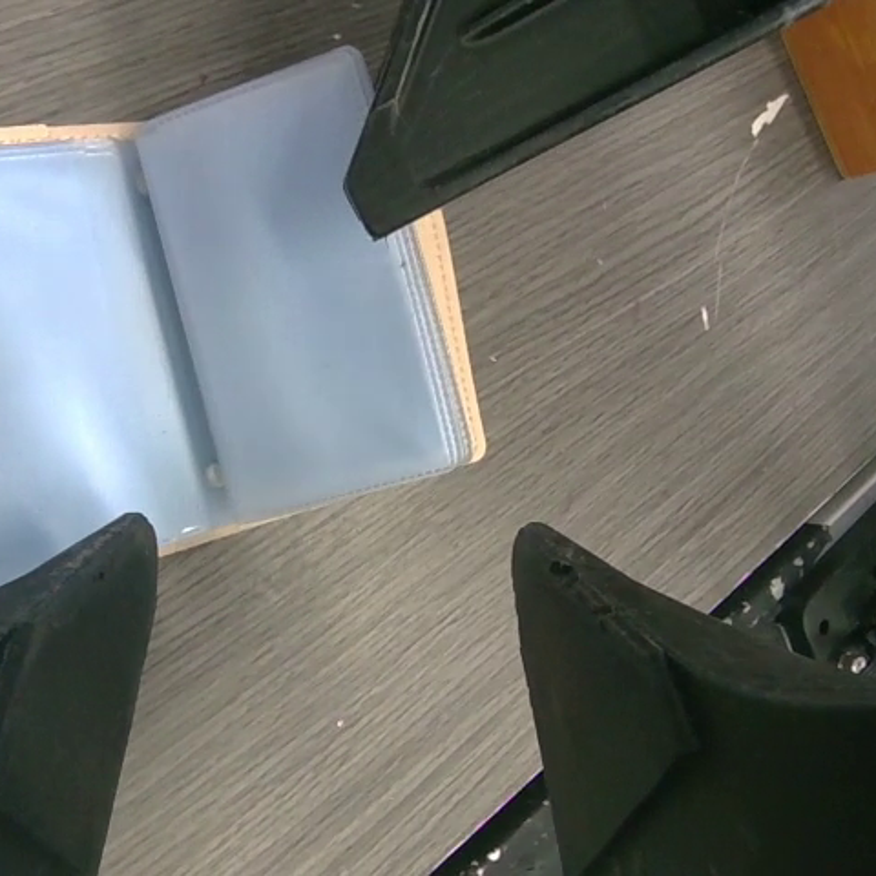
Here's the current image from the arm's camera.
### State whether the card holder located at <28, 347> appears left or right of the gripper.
left

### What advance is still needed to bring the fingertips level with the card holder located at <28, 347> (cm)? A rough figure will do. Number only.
5

